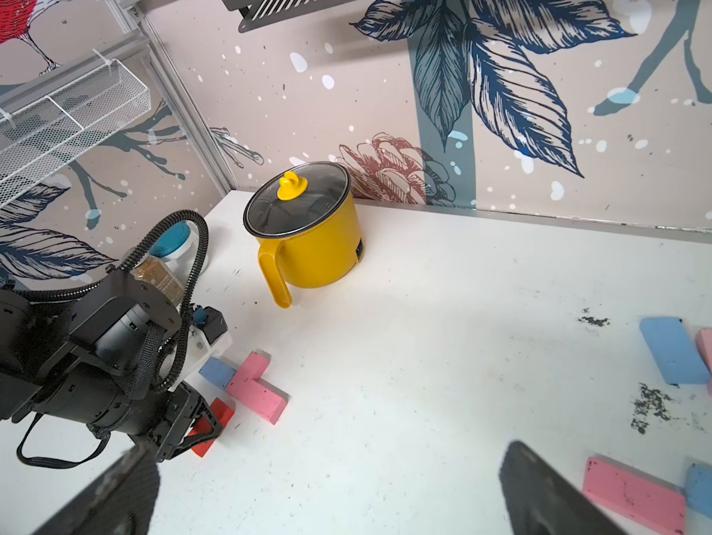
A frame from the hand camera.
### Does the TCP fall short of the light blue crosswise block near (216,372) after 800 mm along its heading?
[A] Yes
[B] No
B

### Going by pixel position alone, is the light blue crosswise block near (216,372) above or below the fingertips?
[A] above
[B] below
A

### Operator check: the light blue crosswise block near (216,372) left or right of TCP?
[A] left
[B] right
A

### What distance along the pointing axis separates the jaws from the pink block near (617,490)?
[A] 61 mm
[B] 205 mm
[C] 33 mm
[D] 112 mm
D

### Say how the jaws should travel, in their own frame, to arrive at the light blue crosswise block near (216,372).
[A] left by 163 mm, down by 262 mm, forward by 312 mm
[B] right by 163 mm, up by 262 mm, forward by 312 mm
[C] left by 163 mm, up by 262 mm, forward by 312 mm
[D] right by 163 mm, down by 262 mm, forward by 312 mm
A

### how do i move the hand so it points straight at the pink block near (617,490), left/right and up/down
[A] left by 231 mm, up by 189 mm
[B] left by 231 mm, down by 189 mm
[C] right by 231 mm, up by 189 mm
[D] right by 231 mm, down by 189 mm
D

